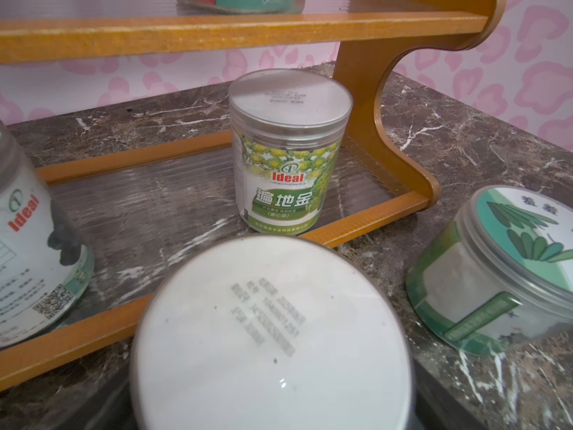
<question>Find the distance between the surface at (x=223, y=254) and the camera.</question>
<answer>7.7 cm</answer>
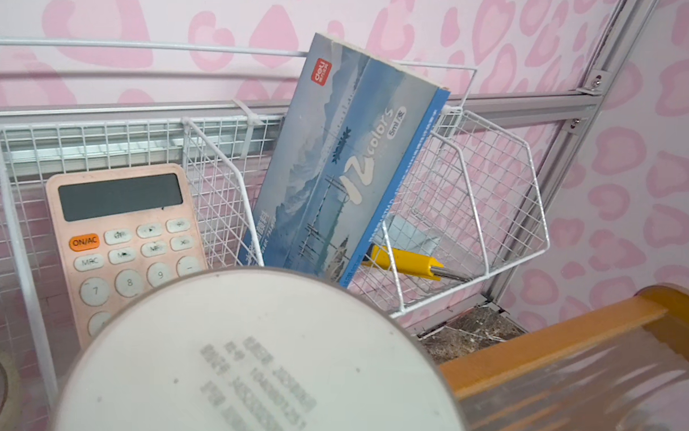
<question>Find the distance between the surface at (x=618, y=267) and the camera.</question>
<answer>76.0 cm</answer>
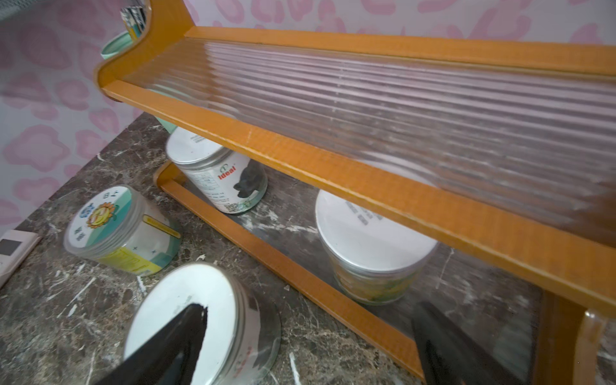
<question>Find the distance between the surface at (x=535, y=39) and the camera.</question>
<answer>30.4 cm</answer>
